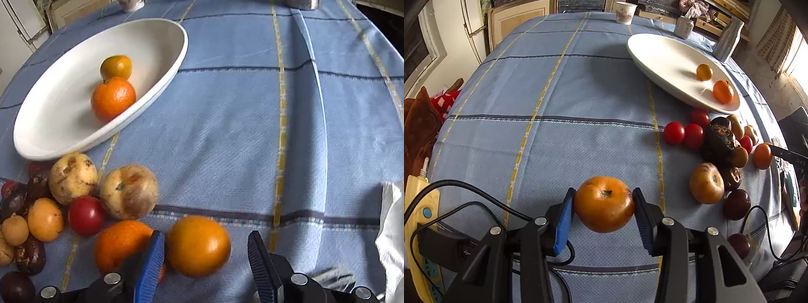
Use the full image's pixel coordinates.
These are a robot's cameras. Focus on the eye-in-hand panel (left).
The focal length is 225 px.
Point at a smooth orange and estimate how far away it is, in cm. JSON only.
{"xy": [198, 245], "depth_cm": 11.0}
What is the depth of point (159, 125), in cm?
20.3
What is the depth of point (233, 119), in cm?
19.0
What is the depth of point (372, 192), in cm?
13.8
